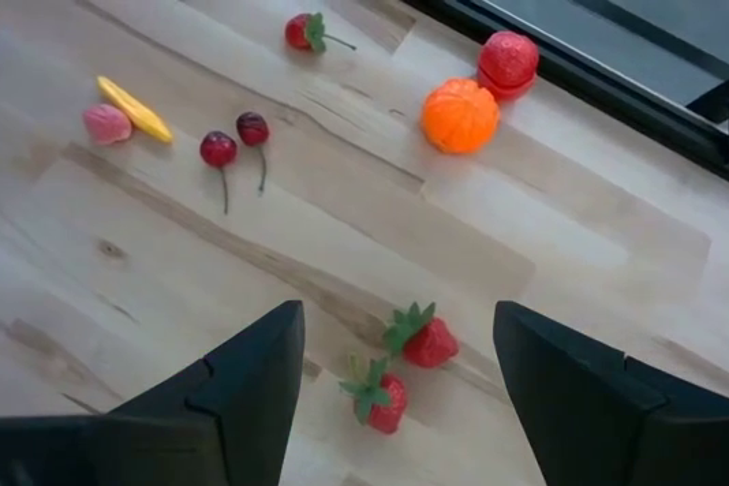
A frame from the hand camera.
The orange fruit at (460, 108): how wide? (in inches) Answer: Around 2.0in.
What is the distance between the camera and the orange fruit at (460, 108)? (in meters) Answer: Around 0.294m.
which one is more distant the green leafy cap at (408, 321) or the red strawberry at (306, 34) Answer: The red strawberry.
